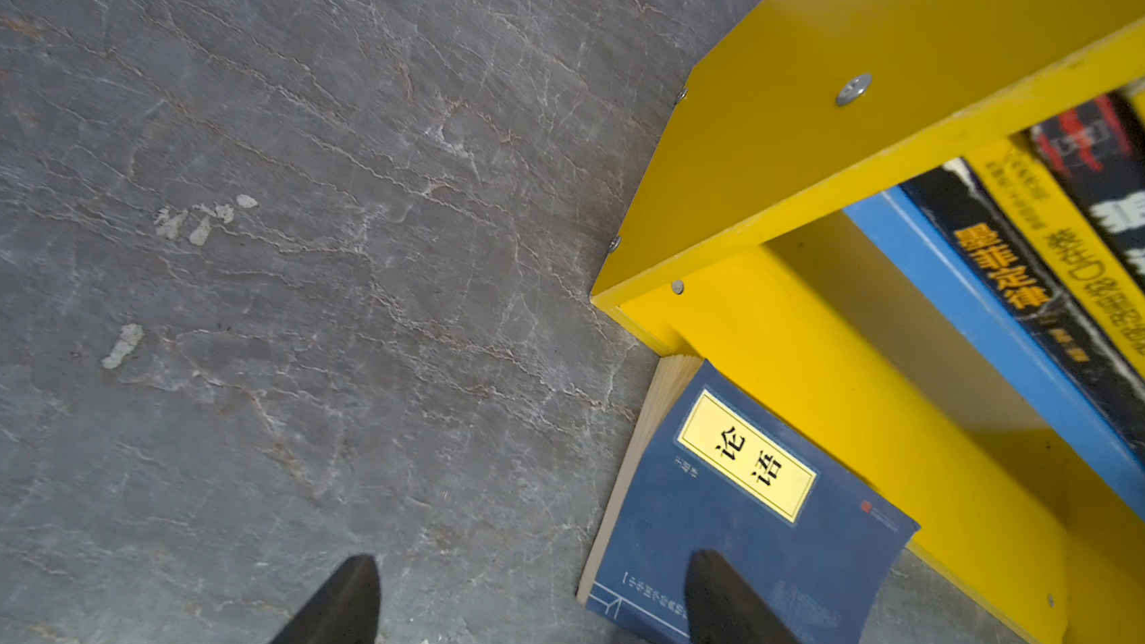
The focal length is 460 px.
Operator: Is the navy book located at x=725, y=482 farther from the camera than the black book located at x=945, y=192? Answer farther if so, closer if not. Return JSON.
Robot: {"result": "farther"}
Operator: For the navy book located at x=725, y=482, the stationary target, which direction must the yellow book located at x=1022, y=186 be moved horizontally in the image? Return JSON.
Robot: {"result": "left"}
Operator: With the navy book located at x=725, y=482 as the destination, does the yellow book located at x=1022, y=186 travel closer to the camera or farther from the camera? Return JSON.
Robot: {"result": "farther"}
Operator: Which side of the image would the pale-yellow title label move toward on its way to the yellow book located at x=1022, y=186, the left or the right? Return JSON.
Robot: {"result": "right"}
